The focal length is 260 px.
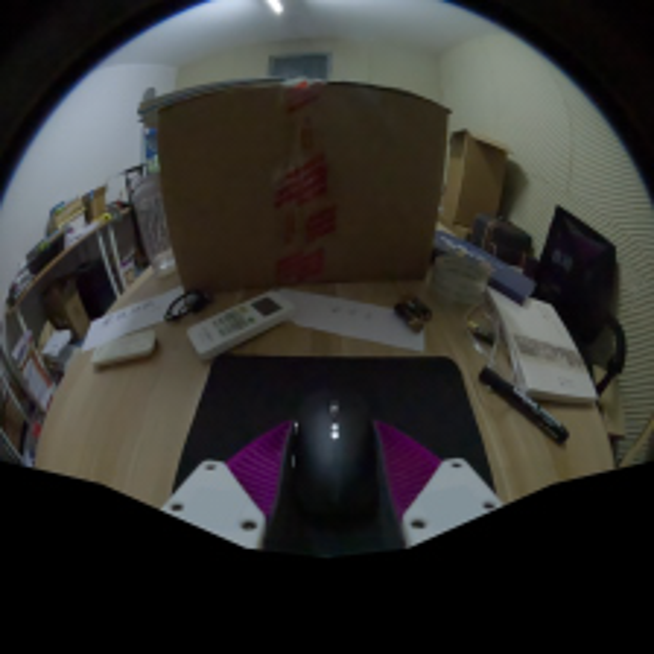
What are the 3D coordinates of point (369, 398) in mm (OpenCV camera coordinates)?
(38, 65, 222)

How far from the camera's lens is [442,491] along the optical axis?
7.3 centimetres

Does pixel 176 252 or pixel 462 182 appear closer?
pixel 176 252

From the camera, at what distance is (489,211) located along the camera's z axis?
4.975 ft

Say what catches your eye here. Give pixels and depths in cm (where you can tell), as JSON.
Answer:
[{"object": "dark mat", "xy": [328, 383]}, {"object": "keyboard", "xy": [331, 319], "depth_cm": 32.6}, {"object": "cardboard box", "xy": [302, 182], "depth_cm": 28.6}, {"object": "black mouse", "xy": [331, 468]}]

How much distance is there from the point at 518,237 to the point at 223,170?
1.757 meters

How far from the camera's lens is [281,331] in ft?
1.000

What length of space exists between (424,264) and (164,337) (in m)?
0.412

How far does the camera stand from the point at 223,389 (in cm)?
22.4

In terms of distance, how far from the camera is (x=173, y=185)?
253 millimetres

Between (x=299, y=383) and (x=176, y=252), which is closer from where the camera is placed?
(x=299, y=383)

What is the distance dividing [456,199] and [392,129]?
173.0 centimetres

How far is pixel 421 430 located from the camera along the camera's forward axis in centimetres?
19.5

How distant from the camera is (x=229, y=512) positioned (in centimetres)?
6.5

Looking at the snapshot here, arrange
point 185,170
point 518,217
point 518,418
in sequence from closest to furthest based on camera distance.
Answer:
point 518,418 < point 185,170 < point 518,217

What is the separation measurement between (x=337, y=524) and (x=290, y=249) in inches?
12.85

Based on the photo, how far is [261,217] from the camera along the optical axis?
12.12 inches

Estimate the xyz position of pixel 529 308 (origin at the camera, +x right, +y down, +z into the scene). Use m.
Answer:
(0.356, -0.032, 0.341)
